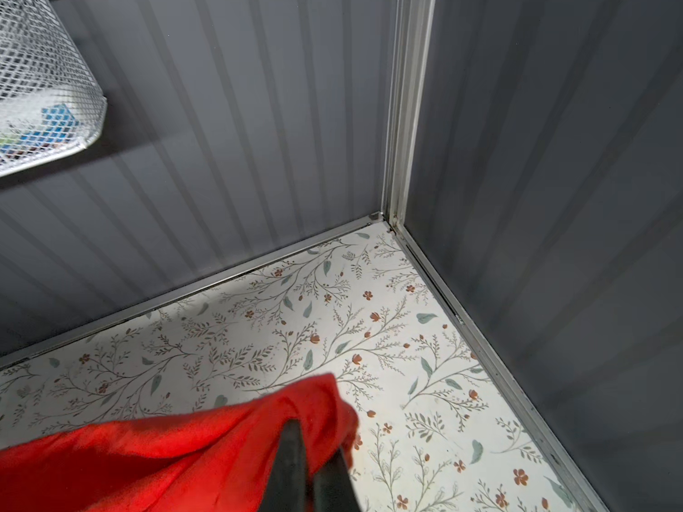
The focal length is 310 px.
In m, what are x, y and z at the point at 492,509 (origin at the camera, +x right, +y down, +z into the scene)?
(0.173, 0.276, 0.379)

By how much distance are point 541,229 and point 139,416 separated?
23.35 inches

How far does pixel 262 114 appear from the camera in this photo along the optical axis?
427 mm

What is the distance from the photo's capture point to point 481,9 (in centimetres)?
33.1

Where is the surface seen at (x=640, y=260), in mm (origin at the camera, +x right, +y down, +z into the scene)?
(242, 3, 278)

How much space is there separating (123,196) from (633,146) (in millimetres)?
566

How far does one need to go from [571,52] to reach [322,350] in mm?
432

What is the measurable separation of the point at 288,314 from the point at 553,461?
1.361 ft

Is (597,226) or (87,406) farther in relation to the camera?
(87,406)

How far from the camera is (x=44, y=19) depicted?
9.03 inches

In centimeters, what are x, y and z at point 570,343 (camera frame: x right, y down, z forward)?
(25.6, 9.2, 37.6)

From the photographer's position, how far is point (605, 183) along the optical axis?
28.1 centimetres

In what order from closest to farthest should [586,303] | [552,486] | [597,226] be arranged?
[597,226]
[586,303]
[552,486]

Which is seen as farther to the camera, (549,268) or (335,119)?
(335,119)

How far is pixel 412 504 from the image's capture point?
1.253 feet

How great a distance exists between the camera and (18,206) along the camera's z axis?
0.37m

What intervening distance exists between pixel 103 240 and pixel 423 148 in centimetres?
53.8

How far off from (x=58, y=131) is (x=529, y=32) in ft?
1.38

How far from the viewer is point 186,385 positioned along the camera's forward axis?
1.537 ft

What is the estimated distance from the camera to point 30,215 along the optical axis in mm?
381

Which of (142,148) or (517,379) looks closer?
(142,148)

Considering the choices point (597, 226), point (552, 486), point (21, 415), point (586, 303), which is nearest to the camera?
point (597, 226)

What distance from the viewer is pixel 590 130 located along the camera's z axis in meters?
0.28
